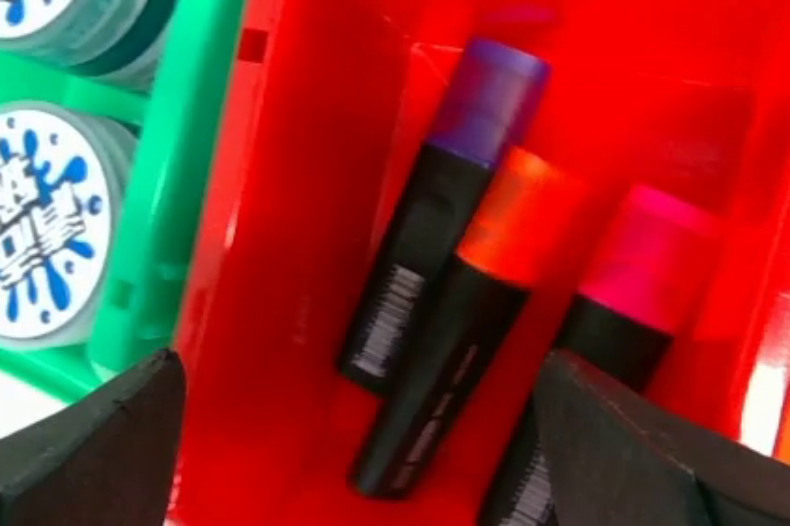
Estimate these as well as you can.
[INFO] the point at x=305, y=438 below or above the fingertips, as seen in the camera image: Below
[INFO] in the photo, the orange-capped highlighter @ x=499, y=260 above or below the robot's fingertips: Above
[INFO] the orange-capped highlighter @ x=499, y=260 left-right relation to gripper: Right
